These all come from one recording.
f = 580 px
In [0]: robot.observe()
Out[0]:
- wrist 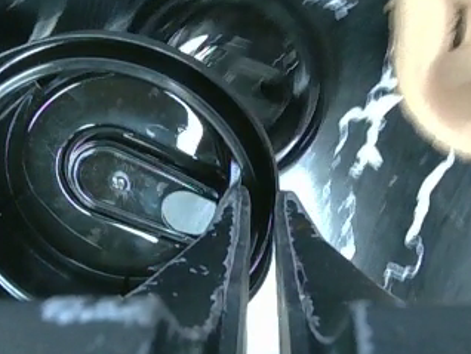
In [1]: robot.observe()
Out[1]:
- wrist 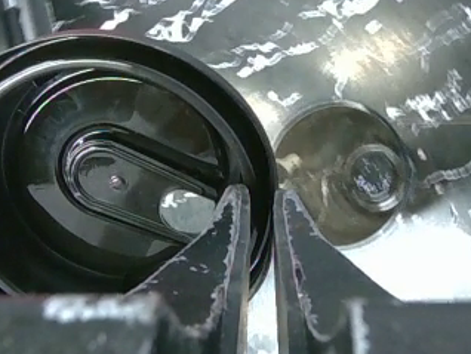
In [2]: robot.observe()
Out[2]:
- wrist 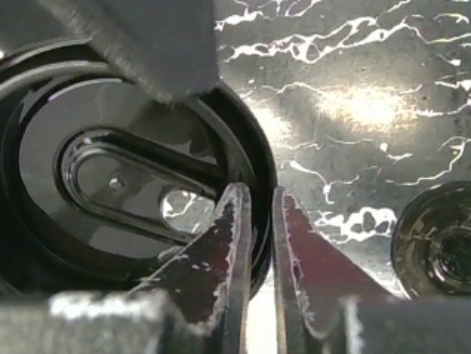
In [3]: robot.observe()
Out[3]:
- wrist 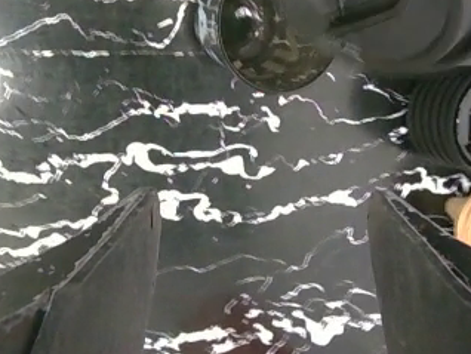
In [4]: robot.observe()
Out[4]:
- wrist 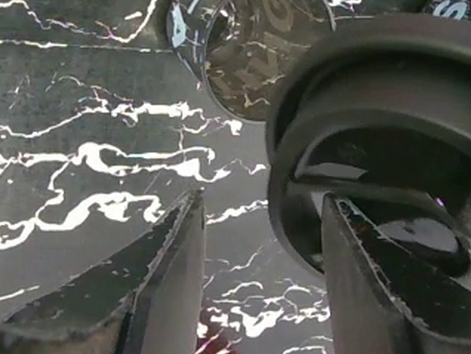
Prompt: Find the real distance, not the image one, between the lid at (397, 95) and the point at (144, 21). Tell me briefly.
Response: About 29.9 cm apart.

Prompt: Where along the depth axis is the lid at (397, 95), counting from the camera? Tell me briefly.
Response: 11.1 cm from the camera.

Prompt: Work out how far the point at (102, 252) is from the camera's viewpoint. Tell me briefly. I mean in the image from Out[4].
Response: About 44.4 cm.

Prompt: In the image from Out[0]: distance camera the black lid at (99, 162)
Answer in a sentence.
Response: I'd say 16.4 cm.

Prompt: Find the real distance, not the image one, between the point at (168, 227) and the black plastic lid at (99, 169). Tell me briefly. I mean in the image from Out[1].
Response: approx 2.6 cm

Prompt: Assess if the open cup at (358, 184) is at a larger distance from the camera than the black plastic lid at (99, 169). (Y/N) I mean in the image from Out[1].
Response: Y

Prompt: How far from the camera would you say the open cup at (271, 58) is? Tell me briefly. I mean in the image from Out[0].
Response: Around 23.5 cm.

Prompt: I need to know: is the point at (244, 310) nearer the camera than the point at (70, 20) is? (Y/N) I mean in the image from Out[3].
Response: N

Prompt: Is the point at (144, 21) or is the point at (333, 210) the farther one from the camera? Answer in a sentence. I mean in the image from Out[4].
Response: The point at (144, 21) is more distant.

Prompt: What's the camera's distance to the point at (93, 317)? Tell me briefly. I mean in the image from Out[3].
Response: 9.7 cm, roughly.

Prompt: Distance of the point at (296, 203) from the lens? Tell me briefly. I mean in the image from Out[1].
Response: Maybe 12.9 cm.

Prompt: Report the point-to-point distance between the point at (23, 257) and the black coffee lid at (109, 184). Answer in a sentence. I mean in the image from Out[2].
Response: They're about 3.1 cm apart.

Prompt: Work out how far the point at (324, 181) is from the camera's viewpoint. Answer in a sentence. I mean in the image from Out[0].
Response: Its depth is about 32.0 cm.

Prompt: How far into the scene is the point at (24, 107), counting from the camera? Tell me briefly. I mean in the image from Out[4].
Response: About 37.1 cm.

